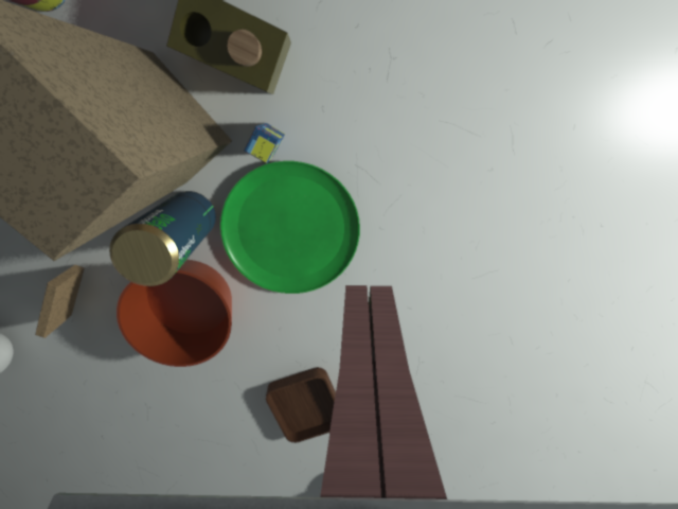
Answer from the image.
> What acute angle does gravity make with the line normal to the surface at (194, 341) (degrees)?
79
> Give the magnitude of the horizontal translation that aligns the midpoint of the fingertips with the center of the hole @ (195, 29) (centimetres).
16.3
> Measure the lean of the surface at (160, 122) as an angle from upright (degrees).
0
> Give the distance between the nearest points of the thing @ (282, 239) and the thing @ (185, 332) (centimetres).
2.2
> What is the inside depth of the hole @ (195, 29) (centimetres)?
3.1
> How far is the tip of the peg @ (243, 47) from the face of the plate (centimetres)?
1.5
